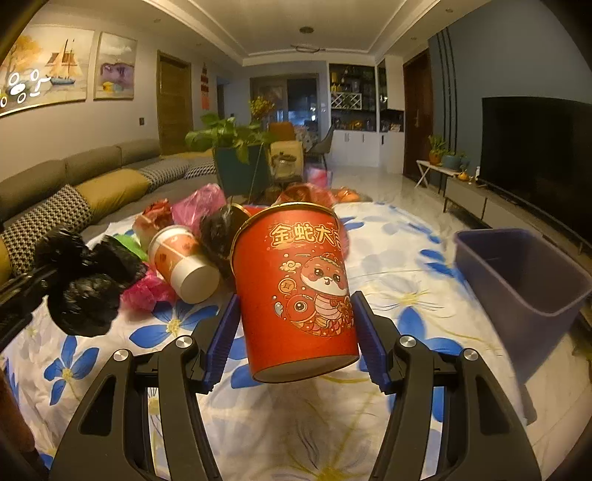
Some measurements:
depth at pixel <175, 90>	2.46 m
pixel <428, 147> range from camera	2.95 m
how much farther pixel <339, 116> is than pixel <427, 138>	1.40 m
pixel <436, 243> camera distance	0.32 m
more distant of pixel <385, 74> / pixel <453, 313>	pixel <385, 74>
